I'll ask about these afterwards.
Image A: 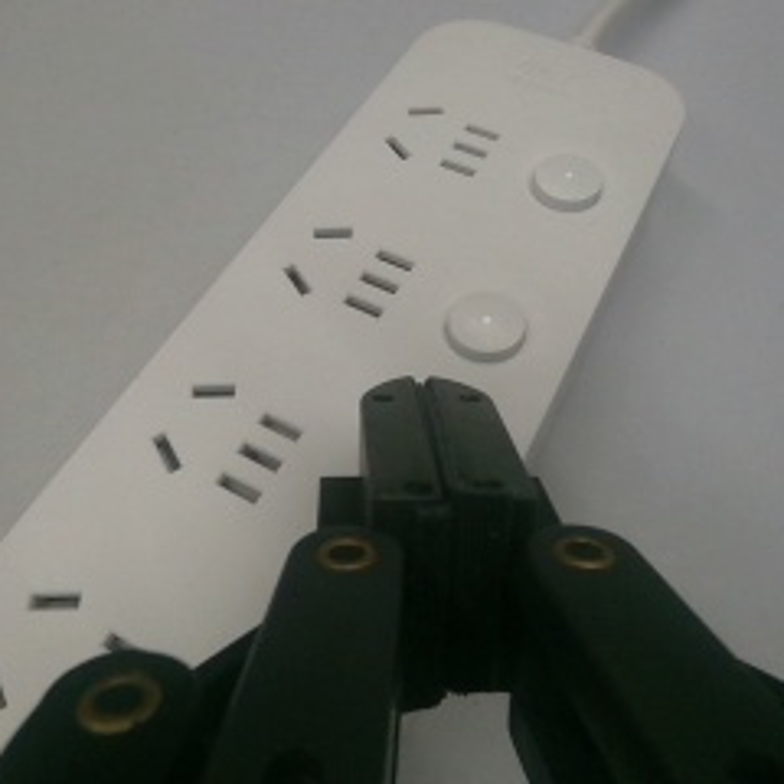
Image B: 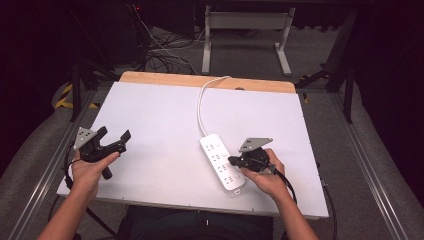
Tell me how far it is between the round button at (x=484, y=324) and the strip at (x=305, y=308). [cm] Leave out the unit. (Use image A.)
3.4
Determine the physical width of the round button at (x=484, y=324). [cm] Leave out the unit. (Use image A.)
1.4
